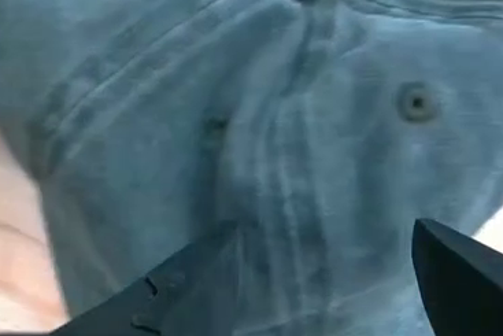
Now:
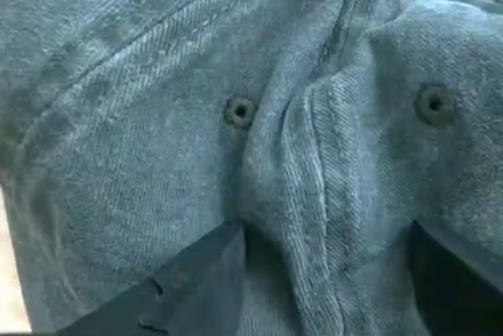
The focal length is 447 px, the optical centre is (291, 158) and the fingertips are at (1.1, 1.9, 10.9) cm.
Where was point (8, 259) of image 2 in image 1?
[50, 262]
